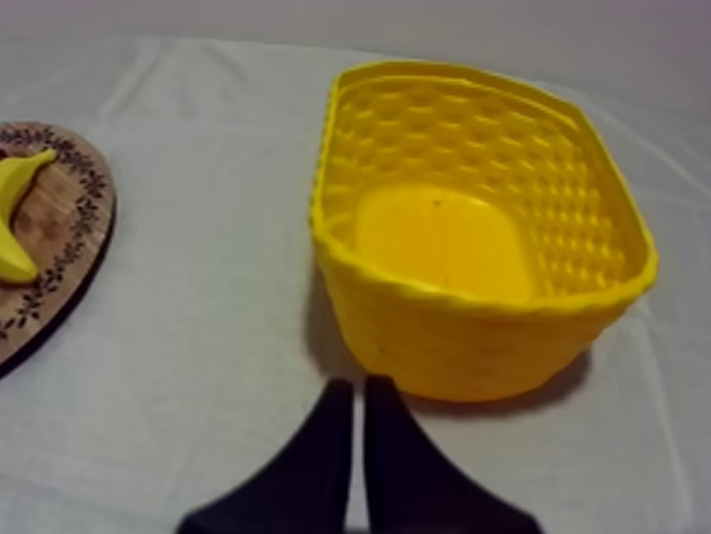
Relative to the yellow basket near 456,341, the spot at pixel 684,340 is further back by 110 millimetres.
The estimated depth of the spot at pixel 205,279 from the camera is 343 millimetres.
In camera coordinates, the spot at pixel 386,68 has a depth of 353 millimetres.
